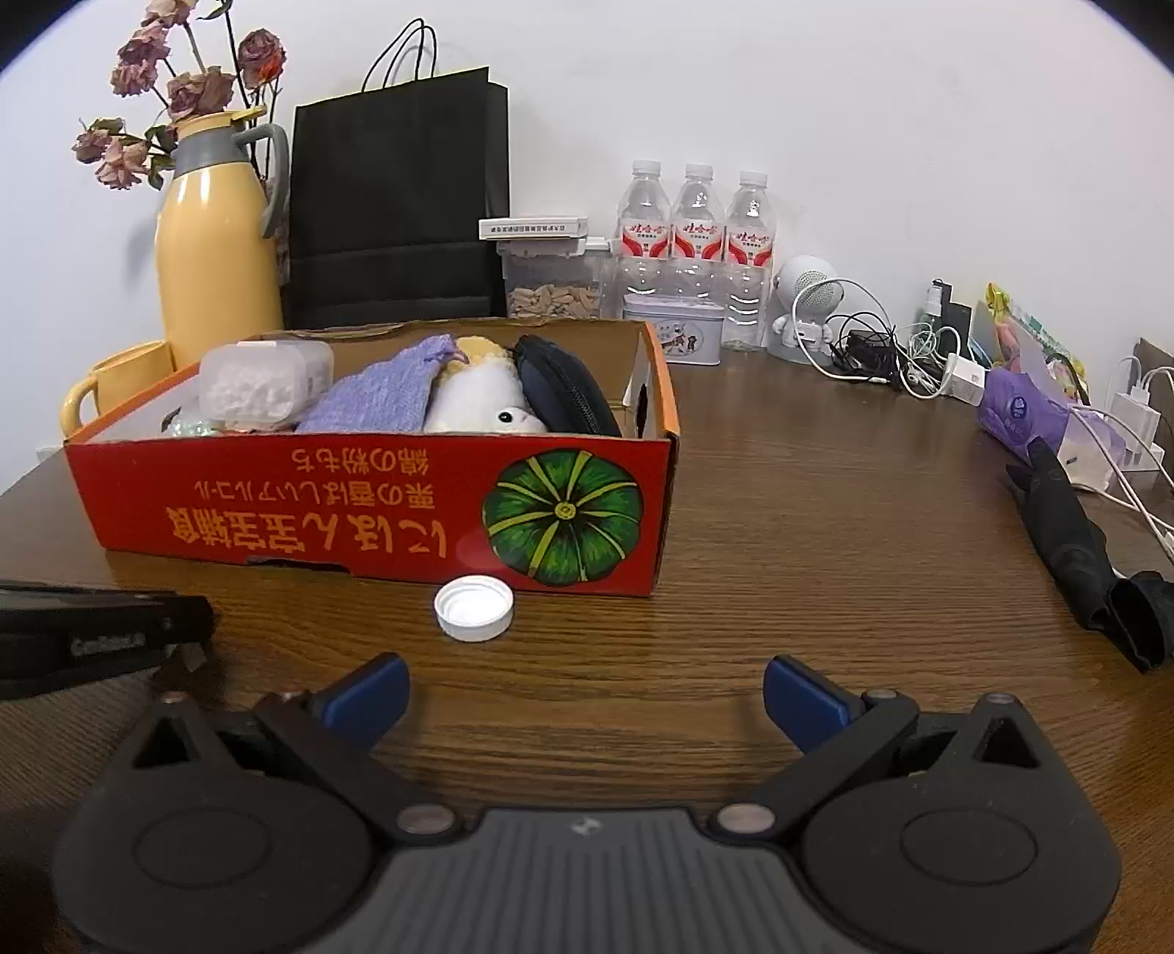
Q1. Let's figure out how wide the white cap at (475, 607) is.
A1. ~1.2 inches.

